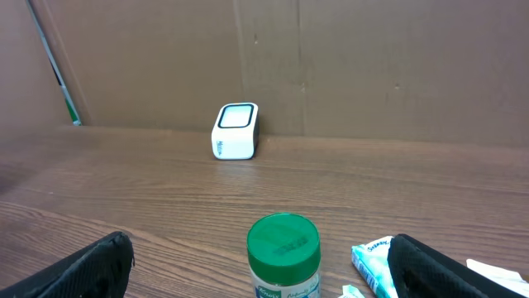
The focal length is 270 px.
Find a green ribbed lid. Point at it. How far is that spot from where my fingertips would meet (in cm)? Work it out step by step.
Where the fingertips would meet: at (261, 246), depth ≈ 9.5 cm
Green ribbed lid: at (283, 237), depth ≈ 23.9 cm
Forward = object depth − fingertip depth = 23.9 − 9.5 = 14.4 cm
Right of the fingertips ≈ 2.0 cm
Down from the fingertips ≈ 4.5 cm
Total distance = √(forward² + right² + down²) = √(14.4² + 2.0² + 4.5²) = 15.2 cm
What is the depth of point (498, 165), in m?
0.447
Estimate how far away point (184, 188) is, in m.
0.486
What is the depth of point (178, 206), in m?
0.437
